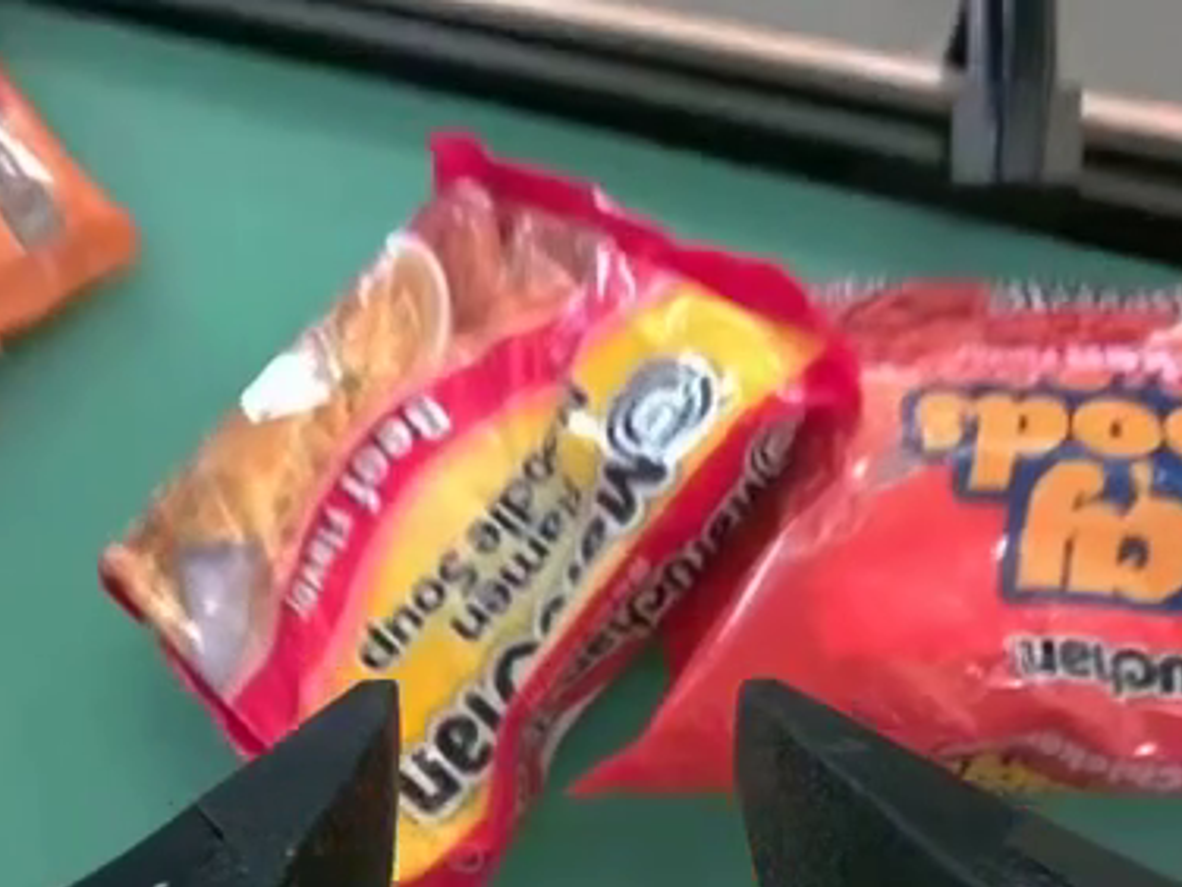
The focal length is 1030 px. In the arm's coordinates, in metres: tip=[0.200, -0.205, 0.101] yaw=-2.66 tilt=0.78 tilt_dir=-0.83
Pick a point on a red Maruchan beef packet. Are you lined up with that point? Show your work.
Red Maruchan beef packet: at (482, 470)
Going straight down, the gripper lands at: (677, 859)
Gap right in the image ≈ -0.031 m
Gap up in the image ≈ 0.070 m
Image right, in the arm's axes = (cos(yaw), sin(yaw)) = (cos(-2.66), sin(-2.66)) = (-0.886, -0.463)
Image up, in the arm's axes = (-sin(yaw), cos(yaw)) = (0.463, -0.886)
Move = gap right × image right + gap up × image up = -0.031 × (-0.886, -0.463) + 0.070 × (0.463, -0.886) = (0.060, -0.048) m
Target = tip + move = (0.200, -0.205) + (0.060, -0.048) = (0.260, -0.253) m
Length of the move = √(0.060² + (-0.048)²) = 0.077 m
Lined up (within 0.02 m)? 0.077 ≥ 0.02, so no
